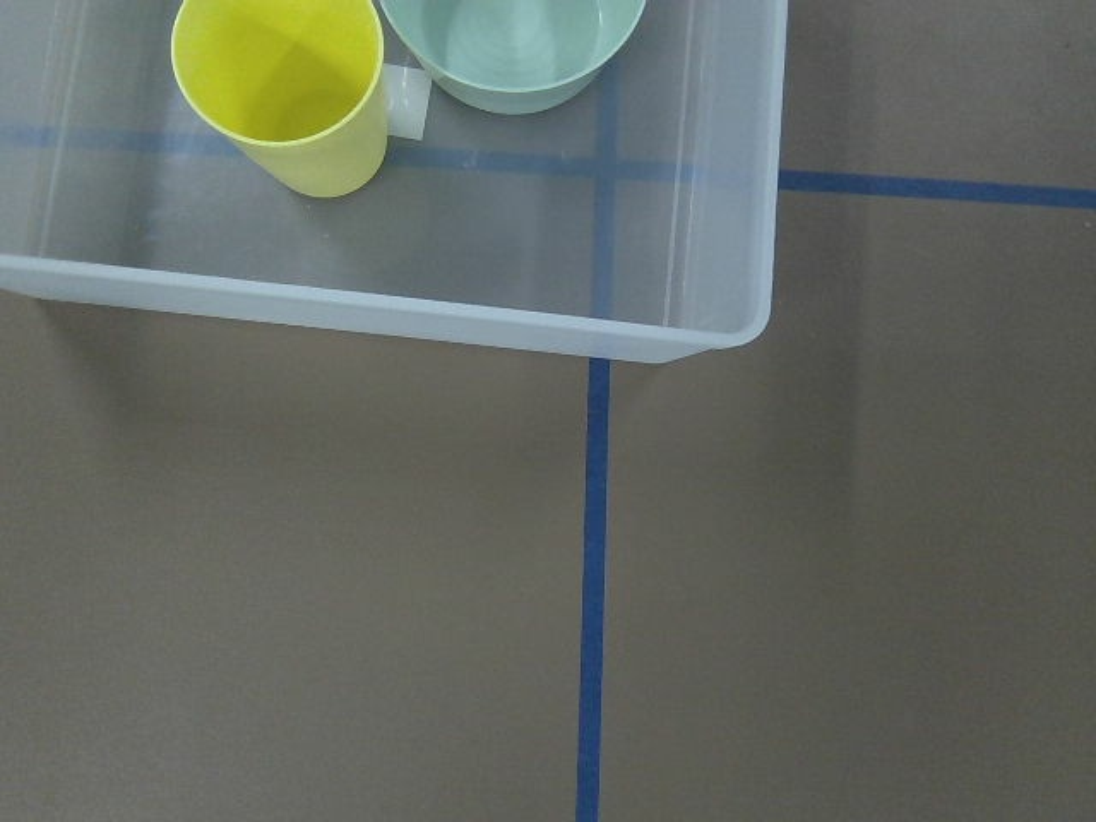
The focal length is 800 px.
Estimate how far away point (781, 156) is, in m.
0.380
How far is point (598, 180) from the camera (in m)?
0.374
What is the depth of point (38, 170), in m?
0.352
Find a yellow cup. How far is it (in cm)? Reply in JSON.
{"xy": [281, 88], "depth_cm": 35.5}
